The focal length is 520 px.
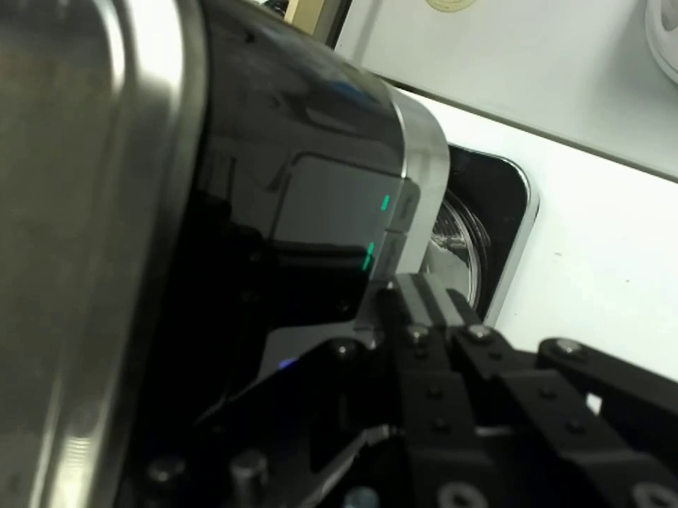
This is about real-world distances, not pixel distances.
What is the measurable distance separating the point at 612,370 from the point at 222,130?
0.323ft

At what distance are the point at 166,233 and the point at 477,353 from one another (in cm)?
7.8

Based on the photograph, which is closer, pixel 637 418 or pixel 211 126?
pixel 211 126

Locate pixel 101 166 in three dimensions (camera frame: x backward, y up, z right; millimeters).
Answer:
(-78, 13, -36)

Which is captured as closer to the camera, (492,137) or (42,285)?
(42,285)

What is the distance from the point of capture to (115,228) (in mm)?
80

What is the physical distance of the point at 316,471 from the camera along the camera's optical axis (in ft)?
0.365

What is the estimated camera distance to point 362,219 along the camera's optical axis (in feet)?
0.457

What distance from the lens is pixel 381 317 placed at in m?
0.156

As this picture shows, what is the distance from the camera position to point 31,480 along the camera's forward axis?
0.297 ft

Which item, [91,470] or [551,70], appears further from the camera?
[551,70]

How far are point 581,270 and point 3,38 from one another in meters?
0.383

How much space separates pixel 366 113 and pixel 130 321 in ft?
0.258

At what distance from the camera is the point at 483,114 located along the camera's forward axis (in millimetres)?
561

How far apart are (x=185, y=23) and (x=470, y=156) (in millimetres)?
321

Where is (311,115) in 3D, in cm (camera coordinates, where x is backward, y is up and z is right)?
(-10.8, 2.9, -0.6)

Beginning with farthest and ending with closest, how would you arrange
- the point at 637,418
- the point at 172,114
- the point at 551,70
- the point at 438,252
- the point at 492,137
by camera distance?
the point at 551,70 → the point at 492,137 → the point at 438,252 → the point at 637,418 → the point at 172,114

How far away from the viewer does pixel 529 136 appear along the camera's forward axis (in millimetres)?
407

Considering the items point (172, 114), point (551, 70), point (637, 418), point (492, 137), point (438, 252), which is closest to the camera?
point (172, 114)

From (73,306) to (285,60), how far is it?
0.199ft

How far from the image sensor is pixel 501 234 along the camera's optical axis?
0.364m

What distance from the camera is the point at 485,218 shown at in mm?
369

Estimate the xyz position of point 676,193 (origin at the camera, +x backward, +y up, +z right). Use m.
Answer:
(-0.360, 0.041, 0.229)
